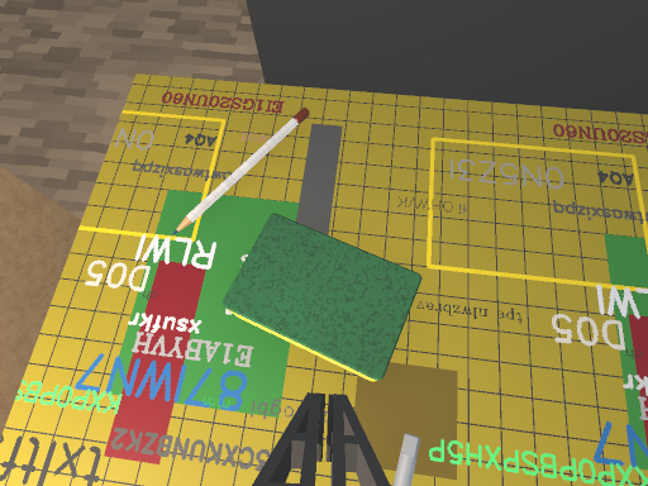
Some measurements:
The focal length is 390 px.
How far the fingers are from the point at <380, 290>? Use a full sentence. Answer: Measured at the fingertips, my distance to the point at <380, 290> is 0.105 metres.
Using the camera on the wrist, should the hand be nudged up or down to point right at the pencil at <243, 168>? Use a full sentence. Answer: For the jaws to point directly at the pencil at <243, 168>, the camera frame direction is up.
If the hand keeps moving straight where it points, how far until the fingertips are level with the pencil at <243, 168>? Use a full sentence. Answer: Along where the gripper points, the separation between its tips and the pencil at <243, 168> is 0.180 metres.
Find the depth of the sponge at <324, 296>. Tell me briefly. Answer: The sponge at <324, 296> is at a depth of 0.221 metres.
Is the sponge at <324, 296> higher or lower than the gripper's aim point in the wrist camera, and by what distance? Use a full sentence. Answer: Looking through the wrist camera, the vertical separation between the gripper's forward line and the sponge at <324, 296> is 0.001 metres up.
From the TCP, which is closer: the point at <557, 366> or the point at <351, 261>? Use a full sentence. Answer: When the point at <557, 366> and the point at <351, 261> are compared by distance to the fingertips, the closer is the point at <351, 261>.
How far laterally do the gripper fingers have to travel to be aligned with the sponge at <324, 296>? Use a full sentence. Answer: Seen from the wrist camera, the sponge at <324, 296> is offset from the fingertips by 0.004 metres left.
